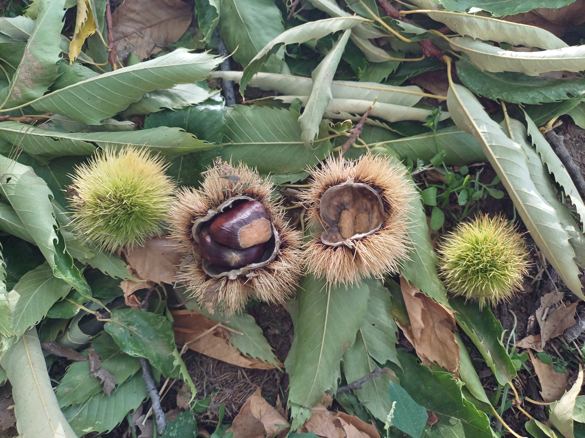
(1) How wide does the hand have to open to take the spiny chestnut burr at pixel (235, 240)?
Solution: 2.5 inches
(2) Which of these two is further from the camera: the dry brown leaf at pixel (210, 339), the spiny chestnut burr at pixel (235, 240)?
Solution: the dry brown leaf
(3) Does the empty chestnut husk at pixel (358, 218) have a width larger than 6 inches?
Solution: no
